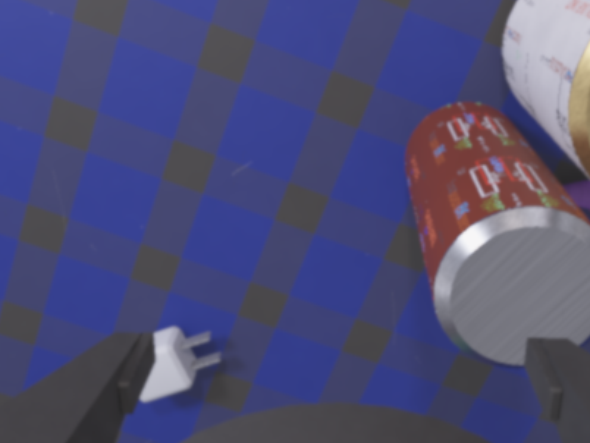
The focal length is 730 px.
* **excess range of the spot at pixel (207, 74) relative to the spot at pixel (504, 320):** 11.4 cm.
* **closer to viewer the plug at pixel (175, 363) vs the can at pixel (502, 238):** The can.
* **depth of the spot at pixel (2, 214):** 35.8 cm.
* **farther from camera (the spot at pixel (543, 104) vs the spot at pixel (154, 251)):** The spot at pixel (154, 251).
